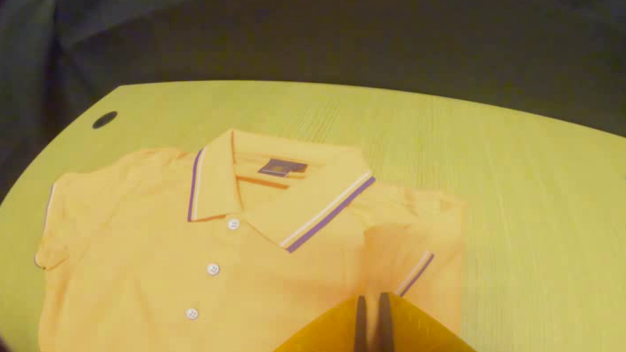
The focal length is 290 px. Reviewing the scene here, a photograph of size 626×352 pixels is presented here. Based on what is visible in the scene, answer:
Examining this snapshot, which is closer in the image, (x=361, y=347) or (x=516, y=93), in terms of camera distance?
(x=361, y=347)

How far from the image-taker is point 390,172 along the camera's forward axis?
0.256m

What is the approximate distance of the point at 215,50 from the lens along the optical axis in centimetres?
40.1

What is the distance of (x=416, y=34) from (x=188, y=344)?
412mm

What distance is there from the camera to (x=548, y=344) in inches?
4.40

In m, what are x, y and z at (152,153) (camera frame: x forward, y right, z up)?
(0.298, -0.192, 0.030)

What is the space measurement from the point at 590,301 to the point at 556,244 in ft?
0.229

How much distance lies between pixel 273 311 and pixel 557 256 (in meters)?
0.227

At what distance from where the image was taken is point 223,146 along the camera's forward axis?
288 mm

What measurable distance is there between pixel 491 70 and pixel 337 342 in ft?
1.235

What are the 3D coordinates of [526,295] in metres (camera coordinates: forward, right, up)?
(0.146, 0.150, -0.101)

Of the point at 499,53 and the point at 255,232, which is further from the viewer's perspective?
the point at 499,53

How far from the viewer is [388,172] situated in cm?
25.7

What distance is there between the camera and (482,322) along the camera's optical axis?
0.464ft

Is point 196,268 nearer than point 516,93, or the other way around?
point 196,268

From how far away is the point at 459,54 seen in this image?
0.967 feet

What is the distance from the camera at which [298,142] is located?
0.937 ft
